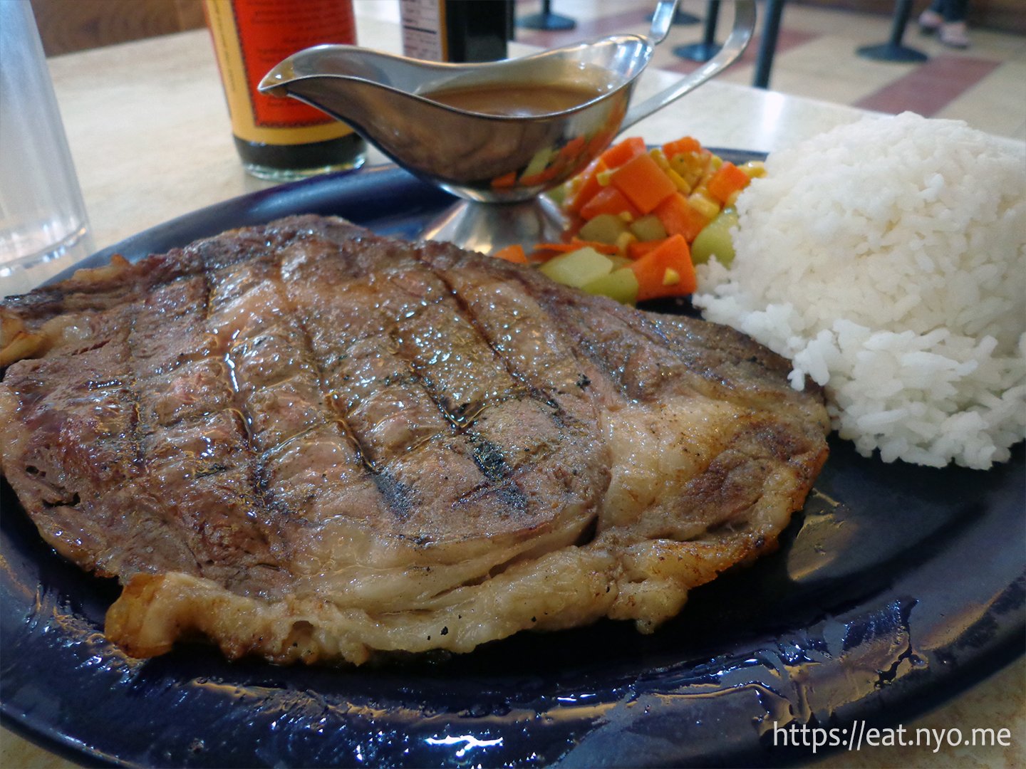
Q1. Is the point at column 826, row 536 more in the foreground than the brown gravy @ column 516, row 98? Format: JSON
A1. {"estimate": true}

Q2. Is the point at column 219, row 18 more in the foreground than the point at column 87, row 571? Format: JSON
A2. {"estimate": false}

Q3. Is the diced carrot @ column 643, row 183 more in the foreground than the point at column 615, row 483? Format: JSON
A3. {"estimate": false}

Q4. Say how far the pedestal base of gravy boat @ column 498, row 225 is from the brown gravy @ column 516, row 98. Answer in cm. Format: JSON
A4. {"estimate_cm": 4.2}

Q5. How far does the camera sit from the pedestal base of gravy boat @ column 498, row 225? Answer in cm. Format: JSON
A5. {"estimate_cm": 34.3}

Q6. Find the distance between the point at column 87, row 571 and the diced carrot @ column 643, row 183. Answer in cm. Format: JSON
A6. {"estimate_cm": 20.7}

